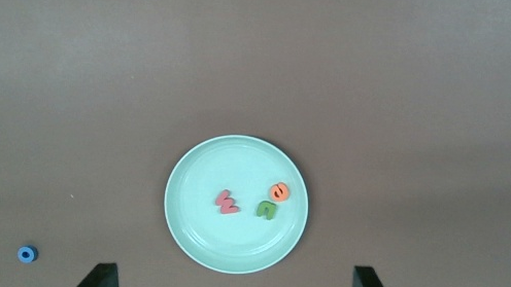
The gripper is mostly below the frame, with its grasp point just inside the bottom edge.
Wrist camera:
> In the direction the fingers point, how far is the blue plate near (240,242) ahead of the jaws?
~15.6 inches
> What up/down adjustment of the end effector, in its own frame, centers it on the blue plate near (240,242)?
down by 5.9 inches
